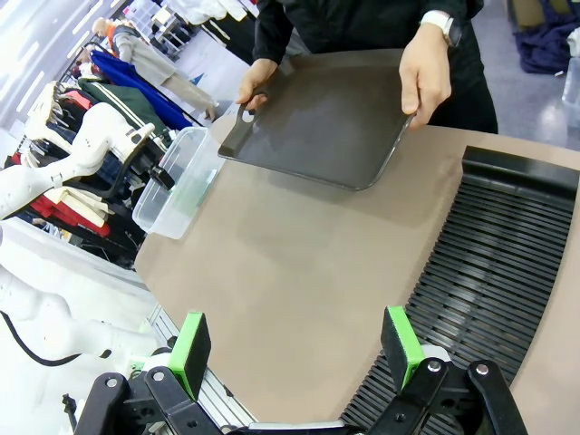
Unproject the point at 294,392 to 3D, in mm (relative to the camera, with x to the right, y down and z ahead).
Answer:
(6, 270, 478)

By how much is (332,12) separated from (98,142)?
2.074ft

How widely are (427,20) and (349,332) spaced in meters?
0.47

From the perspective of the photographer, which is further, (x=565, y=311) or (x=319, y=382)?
(x=319, y=382)

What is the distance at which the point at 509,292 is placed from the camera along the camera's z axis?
333 mm

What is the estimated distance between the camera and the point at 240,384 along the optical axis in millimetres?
548

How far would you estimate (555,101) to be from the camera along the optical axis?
1199 mm

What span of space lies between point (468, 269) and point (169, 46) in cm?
560.1

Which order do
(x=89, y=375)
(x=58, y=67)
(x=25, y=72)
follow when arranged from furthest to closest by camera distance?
1. (x=58, y=67)
2. (x=25, y=72)
3. (x=89, y=375)

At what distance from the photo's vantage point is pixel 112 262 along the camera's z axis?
7.895ft

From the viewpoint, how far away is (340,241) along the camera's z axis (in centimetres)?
55.6

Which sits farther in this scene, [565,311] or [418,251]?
[418,251]

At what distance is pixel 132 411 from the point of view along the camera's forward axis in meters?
0.08

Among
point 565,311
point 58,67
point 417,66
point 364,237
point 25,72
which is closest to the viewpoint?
point 565,311

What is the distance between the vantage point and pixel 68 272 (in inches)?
65.11

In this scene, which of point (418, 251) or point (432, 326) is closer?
point (432, 326)

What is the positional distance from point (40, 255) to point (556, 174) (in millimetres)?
2250

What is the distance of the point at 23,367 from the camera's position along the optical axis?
1244 millimetres

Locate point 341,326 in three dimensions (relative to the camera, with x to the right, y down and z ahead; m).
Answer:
(0.078, 0.158, 0.484)

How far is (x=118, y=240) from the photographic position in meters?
2.04

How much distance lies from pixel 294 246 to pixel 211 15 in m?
1.64

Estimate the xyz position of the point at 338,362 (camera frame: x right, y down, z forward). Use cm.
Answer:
(7.2, 20.8, 45.8)

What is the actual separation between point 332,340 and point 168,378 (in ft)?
1.39
